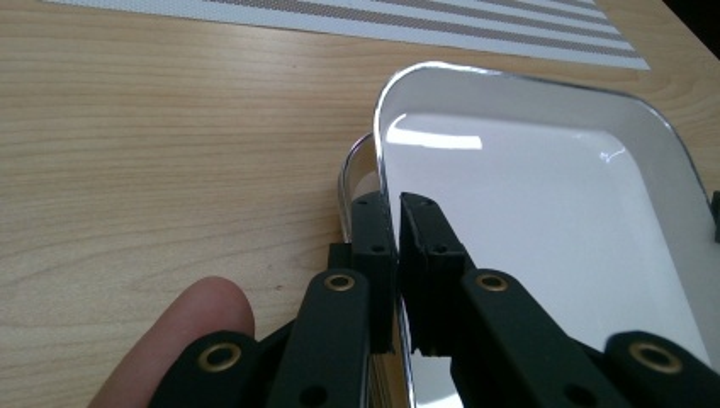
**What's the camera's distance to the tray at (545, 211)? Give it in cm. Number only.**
16.4

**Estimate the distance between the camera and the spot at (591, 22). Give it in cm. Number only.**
36.6

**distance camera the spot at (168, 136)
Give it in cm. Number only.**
14.0

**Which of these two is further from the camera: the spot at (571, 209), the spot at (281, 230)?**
spot at (571, 209)

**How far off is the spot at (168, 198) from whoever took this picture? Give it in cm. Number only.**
12.9

